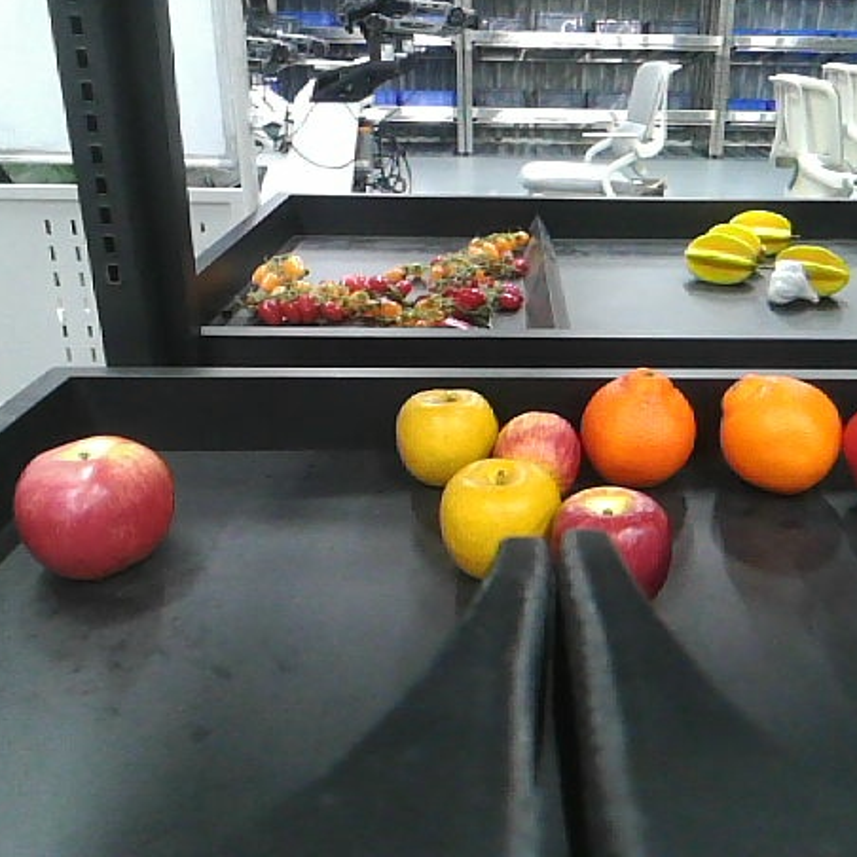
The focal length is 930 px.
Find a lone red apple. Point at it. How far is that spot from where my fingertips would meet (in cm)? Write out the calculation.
Where the fingertips would meet: at (556, 592), depth ~ 12.0 cm
Lone red apple: at (93, 505), depth ~ 59.0 cm
Ahead = object depth - fingertip depth = 59.0 - 12.0 = 47.0 cm
Right of the fingertips ~ -28.9 cm
Down from the fingertips ~ 6.2 cm
Distance = sqrt(ahead**2 + right**2 + down**2) = sqrt(47.0**2 + (-28.9)**2 + 6.2**2) = 55.5 cm
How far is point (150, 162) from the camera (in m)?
0.794
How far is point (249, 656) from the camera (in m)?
0.554
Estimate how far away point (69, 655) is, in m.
0.547
